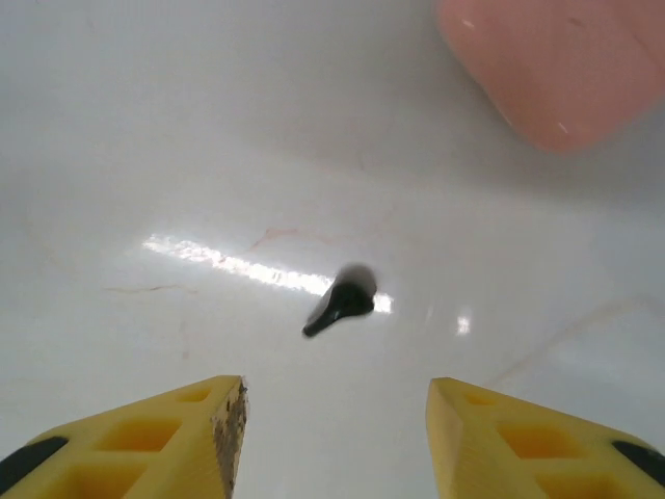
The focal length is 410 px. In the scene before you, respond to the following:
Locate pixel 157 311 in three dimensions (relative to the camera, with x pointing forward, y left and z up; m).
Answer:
(0.176, 0.075, -0.027)

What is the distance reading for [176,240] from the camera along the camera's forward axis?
160mm

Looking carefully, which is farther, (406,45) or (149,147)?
(149,147)

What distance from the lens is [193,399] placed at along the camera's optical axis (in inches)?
3.08

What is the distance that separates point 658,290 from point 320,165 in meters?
0.121

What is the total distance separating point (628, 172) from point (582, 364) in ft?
0.239

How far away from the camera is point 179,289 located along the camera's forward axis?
0.169 meters

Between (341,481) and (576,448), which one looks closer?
(576,448)

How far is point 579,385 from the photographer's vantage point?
0.510ft

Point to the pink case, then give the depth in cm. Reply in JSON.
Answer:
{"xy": [551, 62], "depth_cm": 9.8}

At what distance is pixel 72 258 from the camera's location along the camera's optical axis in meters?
0.172

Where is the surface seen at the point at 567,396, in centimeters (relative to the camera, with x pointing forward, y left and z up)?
(15.8, -9.3, -5.8)

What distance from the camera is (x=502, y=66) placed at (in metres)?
0.102

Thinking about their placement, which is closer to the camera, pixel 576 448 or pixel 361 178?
pixel 576 448

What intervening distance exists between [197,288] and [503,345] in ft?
0.402

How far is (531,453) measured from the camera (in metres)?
0.071

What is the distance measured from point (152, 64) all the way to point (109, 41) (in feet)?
0.052

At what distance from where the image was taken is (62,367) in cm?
20.2
